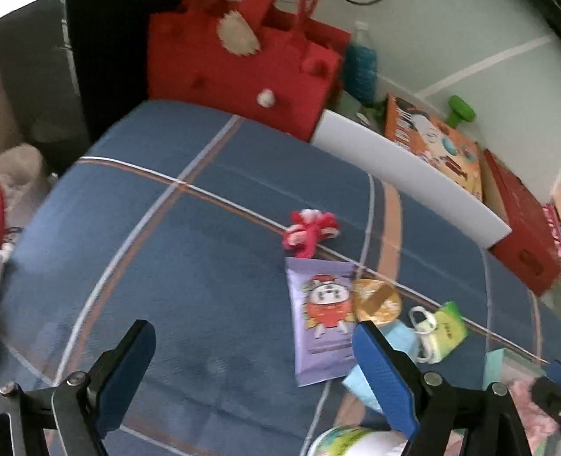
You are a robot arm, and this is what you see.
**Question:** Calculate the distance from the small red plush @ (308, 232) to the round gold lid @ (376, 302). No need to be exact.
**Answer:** 9 cm

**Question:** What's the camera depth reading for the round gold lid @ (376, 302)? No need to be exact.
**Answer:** 23 cm

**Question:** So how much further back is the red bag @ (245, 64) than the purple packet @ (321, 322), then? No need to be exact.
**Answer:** 13 cm

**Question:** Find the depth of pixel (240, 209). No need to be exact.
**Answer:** 26 cm

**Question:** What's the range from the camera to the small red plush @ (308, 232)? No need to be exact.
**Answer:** 24 cm

